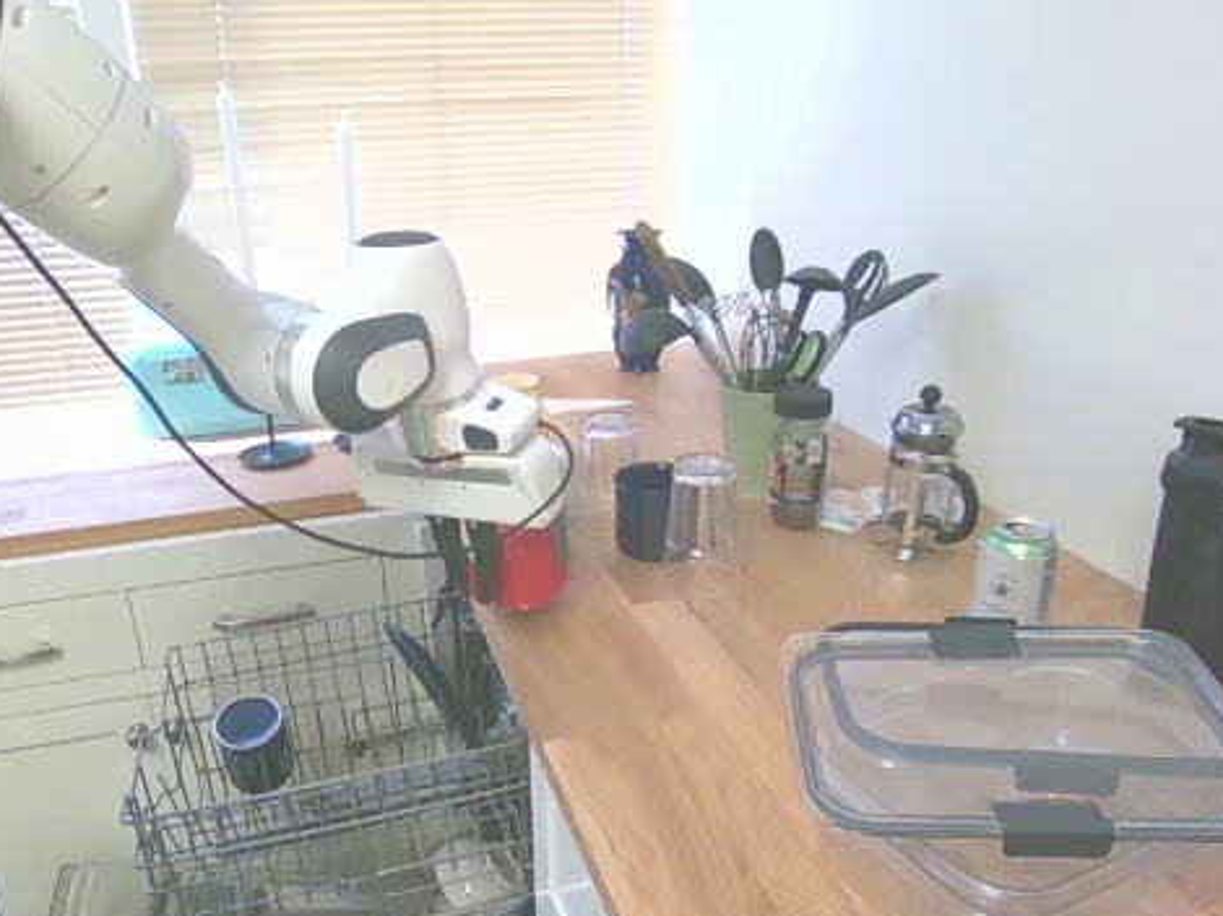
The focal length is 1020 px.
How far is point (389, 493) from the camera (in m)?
0.942
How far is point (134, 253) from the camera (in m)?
0.629
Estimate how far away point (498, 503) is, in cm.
88.5
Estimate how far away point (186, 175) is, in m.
0.621
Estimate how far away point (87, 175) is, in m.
0.575
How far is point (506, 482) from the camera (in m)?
0.869
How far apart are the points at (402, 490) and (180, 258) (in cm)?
28.8
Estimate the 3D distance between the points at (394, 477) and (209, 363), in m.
0.196
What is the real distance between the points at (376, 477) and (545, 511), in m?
0.172
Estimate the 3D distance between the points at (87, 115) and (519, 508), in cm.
45.3
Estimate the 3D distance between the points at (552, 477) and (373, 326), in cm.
21.0
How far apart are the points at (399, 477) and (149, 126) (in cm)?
40.2
